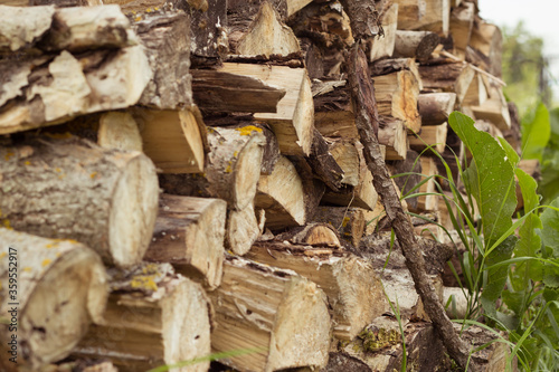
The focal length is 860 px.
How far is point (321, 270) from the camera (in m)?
1.321
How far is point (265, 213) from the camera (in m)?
1.451
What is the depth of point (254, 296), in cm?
121.6
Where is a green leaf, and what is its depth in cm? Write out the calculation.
Pixel: (488, 178)
Edges: (465, 115), (504, 232)
Span in pixels = √((504 − 465)² + (232 − 115)²) = 123 px
True span ≈ 22.7 cm
Distance = focal length × true span / span in pixels = 860 × 22.7 / 123 = 158.7 cm
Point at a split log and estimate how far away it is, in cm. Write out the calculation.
Pixel: (334, 282)
Edges: (257, 242), (381, 313)
Span in pixels = √((381 − 257)² + (313 − 242)²) = 143 px
True span ≈ 22.3 cm
Distance = focal length × true span / span in pixels = 860 × 22.3 / 143 = 134.1 cm
